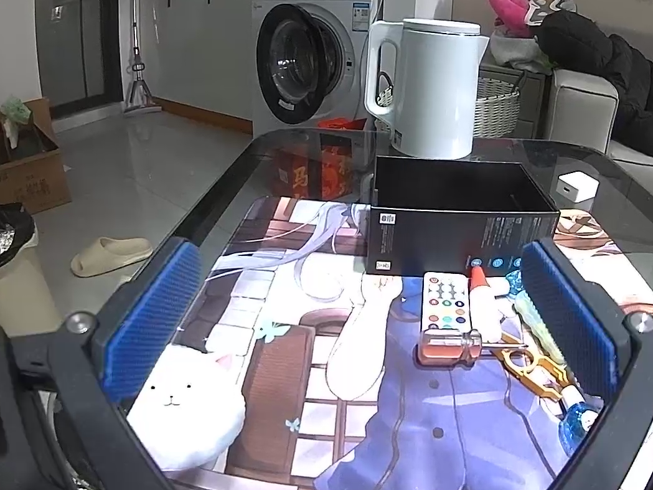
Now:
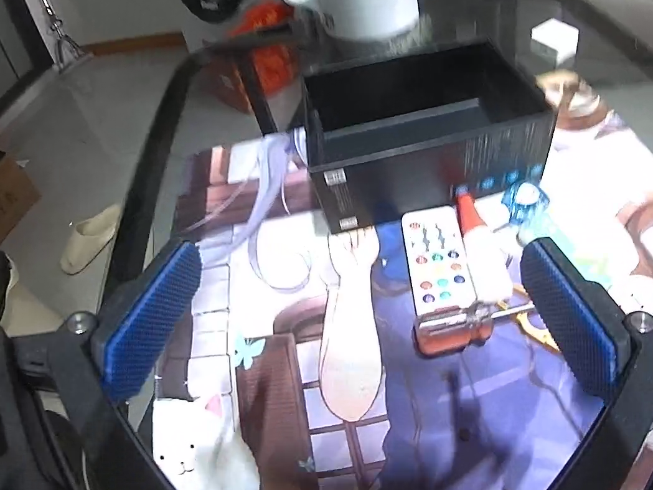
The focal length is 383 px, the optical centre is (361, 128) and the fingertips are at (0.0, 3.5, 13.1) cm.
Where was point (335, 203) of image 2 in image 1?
[379, 242]
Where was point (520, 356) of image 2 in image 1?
[499, 384]
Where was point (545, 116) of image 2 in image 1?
[551, 215]
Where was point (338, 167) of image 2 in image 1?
[392, 211]
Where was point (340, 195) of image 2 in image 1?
[386, 235]
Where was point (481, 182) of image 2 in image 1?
[492, 260]
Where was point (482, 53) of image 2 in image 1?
[512, 175]
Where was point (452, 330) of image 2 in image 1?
[448, 345]
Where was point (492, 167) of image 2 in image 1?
[503, 248]
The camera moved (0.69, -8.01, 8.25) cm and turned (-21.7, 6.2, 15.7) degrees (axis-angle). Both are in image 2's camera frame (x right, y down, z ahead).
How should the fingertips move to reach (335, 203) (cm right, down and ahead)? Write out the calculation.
Match in image 1: (379, 242)
Lens distortion: small
With the camera's turn undone = (379, 242) rotated by (21.7, -6.2, -15.7) degrees = (347, 92)
Disparity in y = 92 - 203 = -111 px
Pixels from centre = 92 - 128 = -36 px
Depth = (focal length * move down - pixels from centre * move ahead) / disparity = (383 * (-8.01) - (-36) * 8.25) / (-111) = (-3067.83 - (-297)) / (-111) = -2770.83 / (-111) = 25.0 cm
Right of the camera = (x - centre x) * depth / focal length = (335 - 361) * 25.0 / 383 = -1.7 cm
Down from the camera = (y - centre y) * depth / focal length = (203 - 128) * 25.0 / 383 = 4.9 cm
Offset = (right, down, depth) - fingertips = (-1.7, 4.9, 25.0) - (0.0, 3.5, 13.1) = (-1.7, 1.4, 11.9) cm
Between the fingers? no
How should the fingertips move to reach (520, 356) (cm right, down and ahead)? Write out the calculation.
Match in image 1: (499, 384)
Lens distortion: significant, but it mostly cancels in the depth
With the camera's turn undone = (499, 384) rotated by (21.7, -6.2, -15.7) degrees = (474, 174)
Disparity in y = 174 - 356 = -182 px
Pixels from centre = 174 - 128 = 46 px
Depth = (focal length * move down - pixels from centre * move ahead) / disparity = (383 * (-8.01) - 46 * 8.25) / (-182) = (-3067.83 - 379.5) / (-182) = -3447.33 / (-182) = 18.9 cm
Right of the camera: about 9.7 cm
Down from the camera: about 13.9 cm
Offset = (right, down, depth) - fingertips = (9.7, 13.9, 18.9) - (0.0, 3.5, 13.1) = (9.7, 10.4, 5.8) cm
Between the fingers? no
